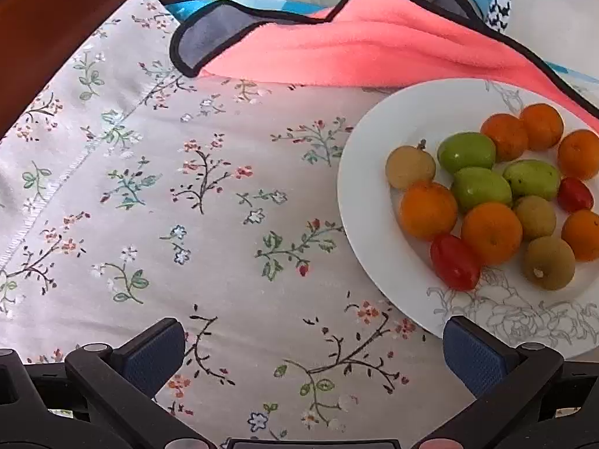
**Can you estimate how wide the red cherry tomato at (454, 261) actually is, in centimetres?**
2.1 cm.

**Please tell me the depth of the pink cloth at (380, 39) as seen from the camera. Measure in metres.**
0.300 m.

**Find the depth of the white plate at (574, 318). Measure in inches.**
7.7 in.

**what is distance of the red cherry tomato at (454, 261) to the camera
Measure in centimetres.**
20.7 cm.

